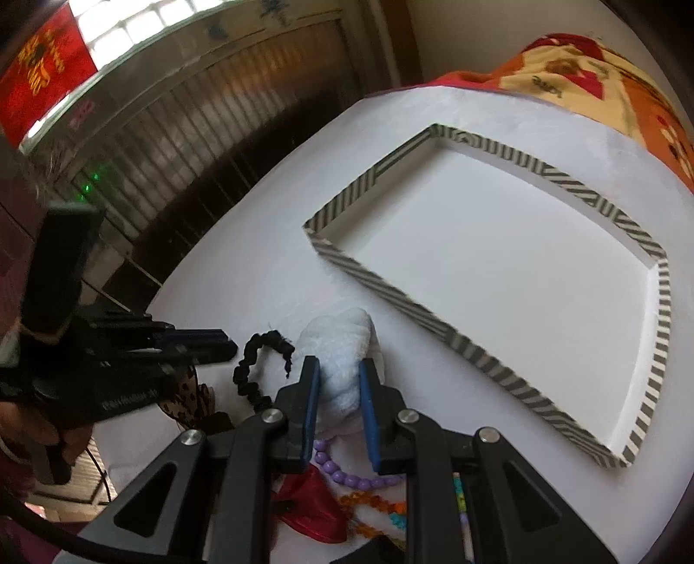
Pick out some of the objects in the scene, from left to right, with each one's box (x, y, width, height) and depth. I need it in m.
- red satin bow: [272, 465, 75, 79], 0.128 m
- purple bead bracelet: [314, 440, 89, 51], 0.155 m

